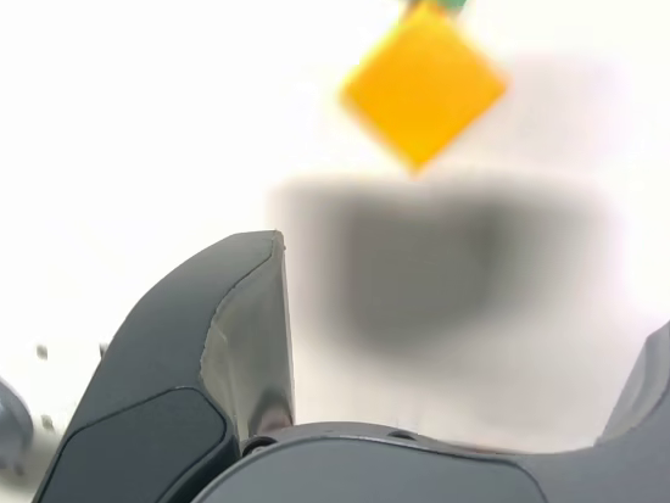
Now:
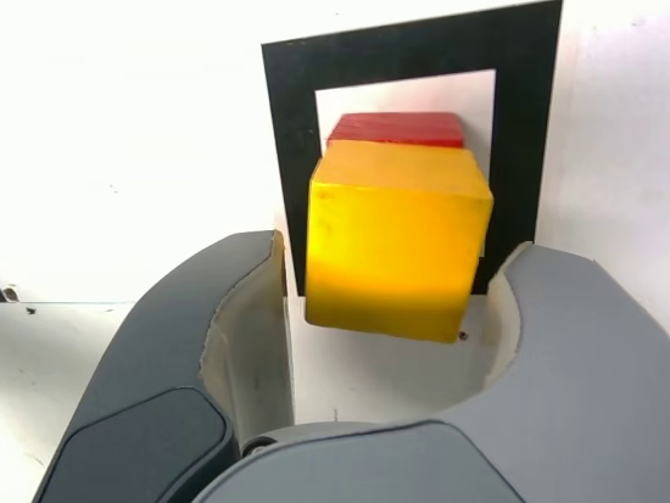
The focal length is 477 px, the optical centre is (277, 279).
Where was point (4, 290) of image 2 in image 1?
hidden
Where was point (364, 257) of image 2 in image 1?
out of view
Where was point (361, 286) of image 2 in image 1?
out of view
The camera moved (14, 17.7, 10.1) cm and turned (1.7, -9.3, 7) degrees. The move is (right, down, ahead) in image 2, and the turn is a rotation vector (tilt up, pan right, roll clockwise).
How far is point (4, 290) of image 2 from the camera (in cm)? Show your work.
Same point in image 1: hidden, so can't triangulate
Estimated depth ~ 26.3 cm
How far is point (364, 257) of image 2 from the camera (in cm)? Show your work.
Same point in image 1: out of view, so can't triangulate
Estimated depth ~ 10.9 cm
